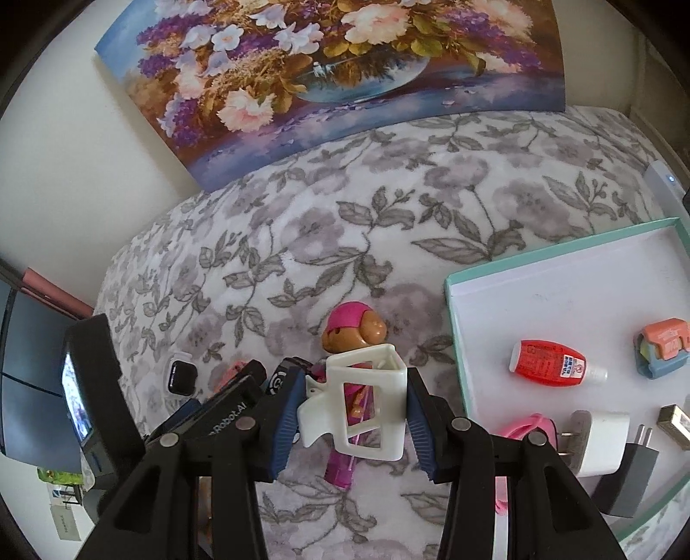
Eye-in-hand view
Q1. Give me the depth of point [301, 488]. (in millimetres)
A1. Somewhere near 168 mm.

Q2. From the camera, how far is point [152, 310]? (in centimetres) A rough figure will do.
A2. Depth: 33 cm.

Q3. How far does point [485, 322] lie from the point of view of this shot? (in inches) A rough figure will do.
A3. It's 7 in away.

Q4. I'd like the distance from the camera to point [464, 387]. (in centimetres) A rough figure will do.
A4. Estimated at 14 cm.

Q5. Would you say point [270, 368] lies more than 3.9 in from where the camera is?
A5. yes

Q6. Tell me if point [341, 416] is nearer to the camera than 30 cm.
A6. yes

